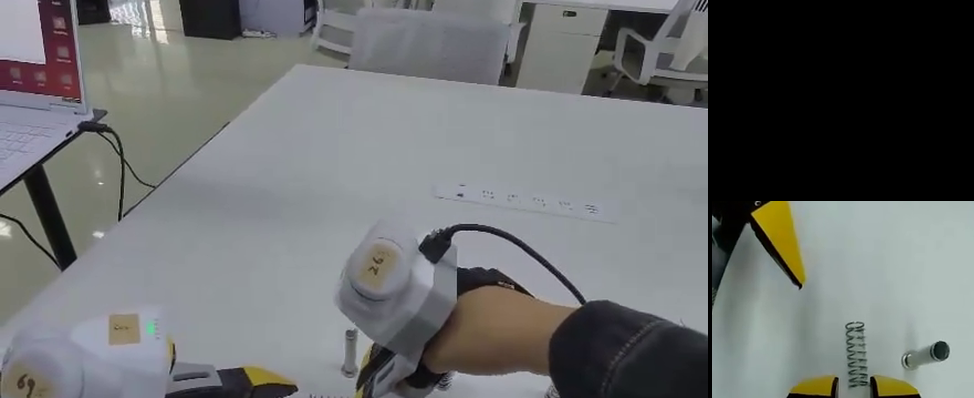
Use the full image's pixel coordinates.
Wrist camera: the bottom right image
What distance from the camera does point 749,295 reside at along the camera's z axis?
0.175 metres

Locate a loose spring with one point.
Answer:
[857, 353]

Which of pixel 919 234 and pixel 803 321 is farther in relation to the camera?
pixel 919 234

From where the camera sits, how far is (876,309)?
16.2 cm

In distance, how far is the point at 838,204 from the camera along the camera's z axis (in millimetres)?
226

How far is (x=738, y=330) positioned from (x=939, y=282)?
0.205 meters

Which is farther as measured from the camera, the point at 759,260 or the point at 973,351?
the point at 759,260

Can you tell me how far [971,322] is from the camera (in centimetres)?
15.1

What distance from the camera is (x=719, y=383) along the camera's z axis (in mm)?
137

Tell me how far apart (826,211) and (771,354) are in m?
0.181

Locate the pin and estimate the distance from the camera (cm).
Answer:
(928,355), 9.5 cm

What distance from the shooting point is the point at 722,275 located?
194 millimetres

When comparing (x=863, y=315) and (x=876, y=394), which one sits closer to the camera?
(x=876, y=394)

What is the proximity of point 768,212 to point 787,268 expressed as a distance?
0.031m

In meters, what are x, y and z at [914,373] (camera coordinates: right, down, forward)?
(0.058, 0.061, 0.137)

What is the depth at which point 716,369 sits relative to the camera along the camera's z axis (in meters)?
0.143

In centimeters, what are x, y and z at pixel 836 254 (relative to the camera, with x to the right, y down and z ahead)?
(-0.7, -4.7, 18.9)

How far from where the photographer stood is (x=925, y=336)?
15.0 cm

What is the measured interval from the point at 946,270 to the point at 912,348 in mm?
95
